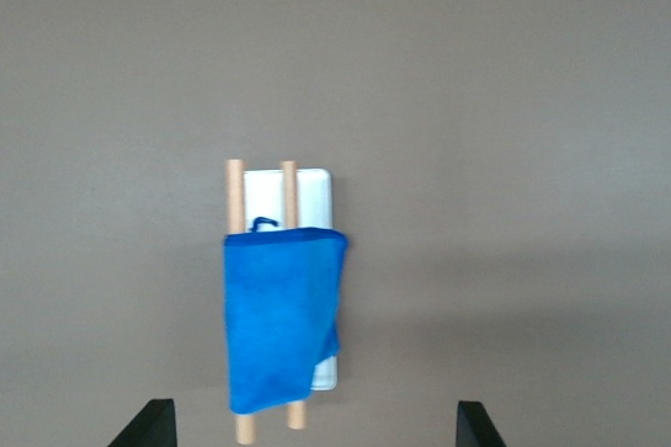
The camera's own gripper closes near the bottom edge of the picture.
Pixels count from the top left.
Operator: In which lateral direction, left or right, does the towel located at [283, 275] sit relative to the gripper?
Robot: The answer is left.
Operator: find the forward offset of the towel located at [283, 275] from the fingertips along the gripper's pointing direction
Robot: The towel located at [283, 275]: 24.5 cm.
